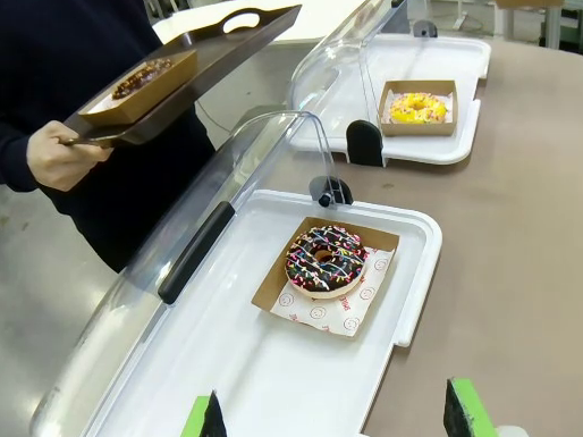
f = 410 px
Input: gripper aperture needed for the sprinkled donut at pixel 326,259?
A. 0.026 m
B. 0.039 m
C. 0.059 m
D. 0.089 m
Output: D
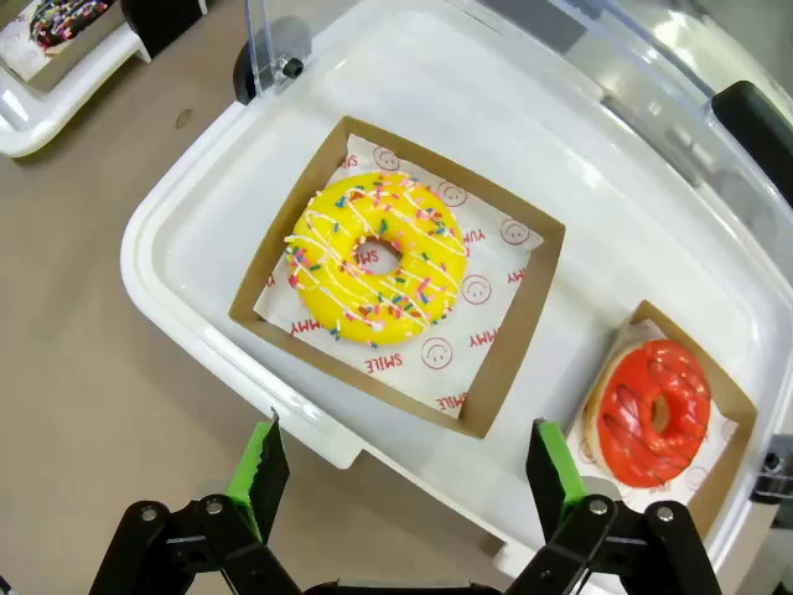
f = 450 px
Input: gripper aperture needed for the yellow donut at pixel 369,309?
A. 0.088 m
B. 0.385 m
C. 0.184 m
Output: A
